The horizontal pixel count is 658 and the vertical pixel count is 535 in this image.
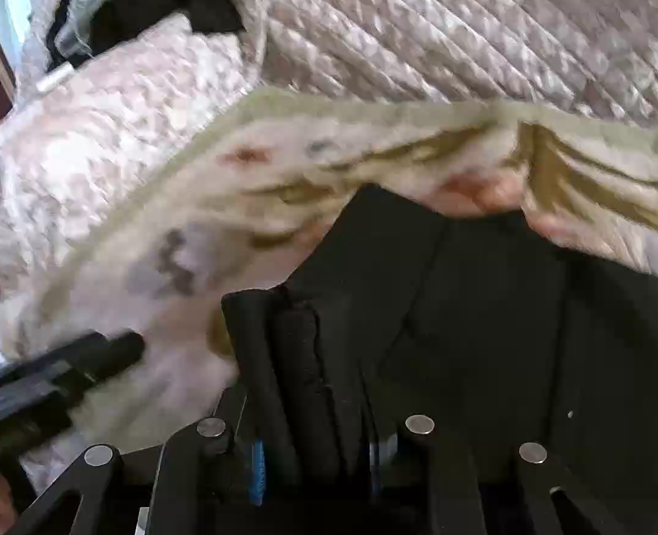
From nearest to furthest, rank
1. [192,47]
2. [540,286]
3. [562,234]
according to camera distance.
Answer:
1. [540,286]
2. [562,234]
3. [192,47]

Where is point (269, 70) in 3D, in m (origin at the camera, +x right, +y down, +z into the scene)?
(-0.089, -0.303, 0.513)

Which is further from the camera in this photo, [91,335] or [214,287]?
[214,287]

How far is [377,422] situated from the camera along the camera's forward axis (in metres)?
0.08

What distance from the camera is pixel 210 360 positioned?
0.21m

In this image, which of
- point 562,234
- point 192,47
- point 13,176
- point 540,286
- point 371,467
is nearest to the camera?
point 371,467

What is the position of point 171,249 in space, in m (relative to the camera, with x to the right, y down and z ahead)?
(-0.132, -0.015, 0.294)

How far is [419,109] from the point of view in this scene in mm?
412

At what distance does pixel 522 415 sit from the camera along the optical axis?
0.14 metres

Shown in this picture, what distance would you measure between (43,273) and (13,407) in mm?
332

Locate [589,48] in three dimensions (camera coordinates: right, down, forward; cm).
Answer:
(30.9, -25.1, 30.1)

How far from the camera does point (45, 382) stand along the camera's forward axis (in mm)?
103

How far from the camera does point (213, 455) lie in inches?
2.74

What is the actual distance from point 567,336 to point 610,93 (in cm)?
36.2

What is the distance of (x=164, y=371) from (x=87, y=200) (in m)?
0.25

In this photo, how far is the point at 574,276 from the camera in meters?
0.18

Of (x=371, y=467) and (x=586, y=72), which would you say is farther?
(x=586, y=72)

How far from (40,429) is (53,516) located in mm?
66

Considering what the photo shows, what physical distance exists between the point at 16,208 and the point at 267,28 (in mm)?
419

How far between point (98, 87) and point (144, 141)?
9.6 cm

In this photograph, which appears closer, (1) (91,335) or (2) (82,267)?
(1) (91,335)

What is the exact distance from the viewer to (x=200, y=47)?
17.55 inches

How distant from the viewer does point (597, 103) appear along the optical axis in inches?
13.13
